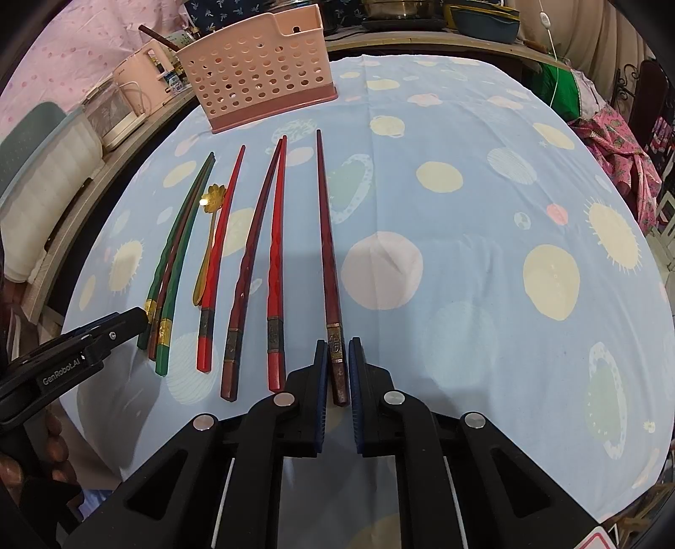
Estimate depth: the pale blue tablecloth located at (485, 237).
A: 0.137 metres
B: 0.071 metres
-> A: 0.137 metres
Between the dark maroon chopstick located at (327, 237) and the pale blue tablecloth located at (485, 237), how far is it?
A: 0.097 metres
B: 0.063 metres
-> A: 0.097 metres
How far apart, point to point, are pixel (198, 211) and pixel (533, 356)?
A: 0.591 metres
B: 0.272 metres
C: 1.285 metres
D: 0.125 metres
-> B: 0.272 metres
Please report the distance between the lens and the dark maroon chopstick located at (327, 237).
A: 0.295 metres
B: 1.011 metres
C: 0.546 metres
D: 0.159 metres
-> D: 0.159 metres
Which is farther away in this picture, pixel (533, 356) or pixel (423, 409)?
A: pixel (423, 409)
B: pixel (533, 356)
-> B: pixel (533, 356)
Pixel (184, 259) and pixel (276, 303): which is further from the camera?
A: pixel (276, 303)
B: pixel (184, 259)
-> B: pixel (184, 259)
What's the camera depth reading for pixel (406, 290)?
A: 0.133 metres
B: 0.063 metres
-> A: 0.133 metres
How far from the camera would you say pixel (159, 417) is?
A: 0.237 metres
B: 0.063 metres
C: 0.122 metres
-> C: 0.122 metres
